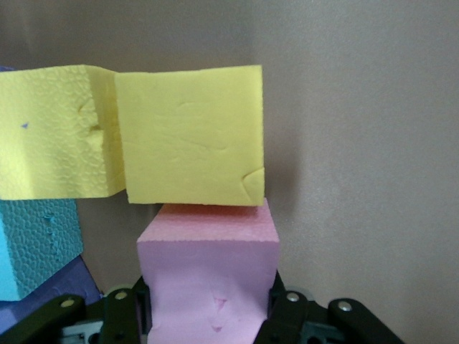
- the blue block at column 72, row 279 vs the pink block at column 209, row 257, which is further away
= blue block
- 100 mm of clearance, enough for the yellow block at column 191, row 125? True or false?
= true
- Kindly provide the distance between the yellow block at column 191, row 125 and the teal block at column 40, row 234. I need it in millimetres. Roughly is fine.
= 125
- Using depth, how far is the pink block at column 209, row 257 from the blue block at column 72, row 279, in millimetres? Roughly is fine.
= 135
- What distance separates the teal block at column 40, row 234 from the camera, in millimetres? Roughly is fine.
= 166
